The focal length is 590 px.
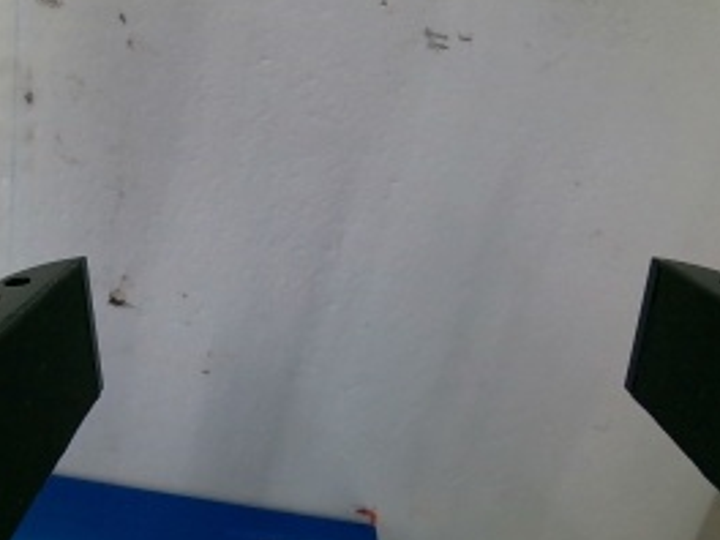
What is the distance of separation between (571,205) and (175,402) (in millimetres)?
164

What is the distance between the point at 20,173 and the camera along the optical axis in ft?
0.637

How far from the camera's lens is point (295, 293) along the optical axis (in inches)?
8.53

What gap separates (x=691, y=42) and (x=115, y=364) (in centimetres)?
23.2

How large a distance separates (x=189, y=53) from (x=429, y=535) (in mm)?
213

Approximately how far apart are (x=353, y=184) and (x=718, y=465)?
0.474 ft

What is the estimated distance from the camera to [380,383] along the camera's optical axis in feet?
0.757

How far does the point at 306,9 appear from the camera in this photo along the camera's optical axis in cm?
19.0

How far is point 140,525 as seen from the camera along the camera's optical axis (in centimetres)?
21.7

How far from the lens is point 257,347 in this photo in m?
0.222

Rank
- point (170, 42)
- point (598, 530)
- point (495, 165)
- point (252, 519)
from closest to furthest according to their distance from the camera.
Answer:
point (170, 42) < point (495, 165) < point (252, 519) < point (598, 530)

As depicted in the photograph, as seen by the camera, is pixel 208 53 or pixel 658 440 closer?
pixel 208 53

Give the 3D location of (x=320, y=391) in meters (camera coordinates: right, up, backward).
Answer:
(-0.016, -0.047, -0.229)

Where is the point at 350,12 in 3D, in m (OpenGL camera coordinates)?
(-0.004, 0.084, -0.192)

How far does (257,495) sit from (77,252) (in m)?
0.121

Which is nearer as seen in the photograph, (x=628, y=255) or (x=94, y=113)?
(x=94, y=113)

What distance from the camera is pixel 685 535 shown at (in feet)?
0.877

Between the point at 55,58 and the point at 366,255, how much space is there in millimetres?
124

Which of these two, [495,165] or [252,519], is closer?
[495,165]

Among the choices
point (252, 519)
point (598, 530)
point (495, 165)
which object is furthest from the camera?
point (598, 530)

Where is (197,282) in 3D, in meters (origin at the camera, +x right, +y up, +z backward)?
(-0.059, -0.004, -0.212)

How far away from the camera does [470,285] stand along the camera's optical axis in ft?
0.732

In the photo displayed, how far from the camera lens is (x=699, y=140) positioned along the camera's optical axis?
0.711 feet
